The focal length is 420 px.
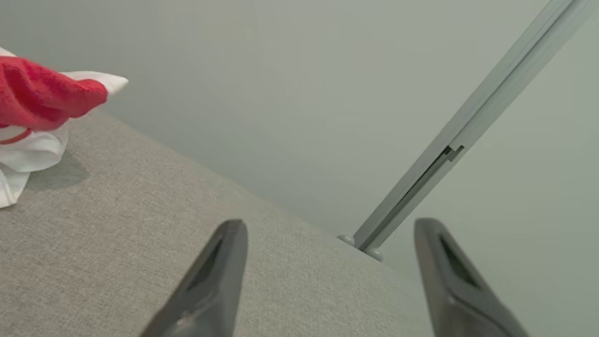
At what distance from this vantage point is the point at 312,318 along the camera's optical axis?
33.3cm

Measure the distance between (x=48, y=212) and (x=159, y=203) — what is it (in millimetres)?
84

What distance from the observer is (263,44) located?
65.6 cm

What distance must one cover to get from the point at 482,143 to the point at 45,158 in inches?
25.98

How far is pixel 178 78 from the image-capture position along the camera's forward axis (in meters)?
0.68

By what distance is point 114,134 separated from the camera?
40.1cm

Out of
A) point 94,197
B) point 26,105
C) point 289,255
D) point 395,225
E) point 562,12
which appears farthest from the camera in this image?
point 395,225

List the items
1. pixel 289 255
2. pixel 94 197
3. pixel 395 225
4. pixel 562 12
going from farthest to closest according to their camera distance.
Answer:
pixel 395 225 → pixel 562 12 → pixel 289 255 → pixel 94 197

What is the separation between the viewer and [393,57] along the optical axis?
65.9 centimetres

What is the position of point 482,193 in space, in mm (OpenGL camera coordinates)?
(345, -48, -772)

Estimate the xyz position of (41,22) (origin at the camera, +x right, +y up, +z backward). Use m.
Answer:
(-0.378, 0.215, -0.649)

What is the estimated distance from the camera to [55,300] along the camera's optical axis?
23.5 cm

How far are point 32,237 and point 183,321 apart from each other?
22.5 centimetres

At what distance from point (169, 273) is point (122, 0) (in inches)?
19.35

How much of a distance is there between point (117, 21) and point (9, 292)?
51.8cm

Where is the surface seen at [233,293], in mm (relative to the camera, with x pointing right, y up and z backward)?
(-14, -27, -93)

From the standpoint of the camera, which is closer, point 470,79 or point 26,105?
point 26,105

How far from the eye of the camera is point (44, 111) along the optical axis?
260 mm

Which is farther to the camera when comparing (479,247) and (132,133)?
(479,247)

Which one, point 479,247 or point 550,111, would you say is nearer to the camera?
point 550,111

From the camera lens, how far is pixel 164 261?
298mm

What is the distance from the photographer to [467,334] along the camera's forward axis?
7.2 cm

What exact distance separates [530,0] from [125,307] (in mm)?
669
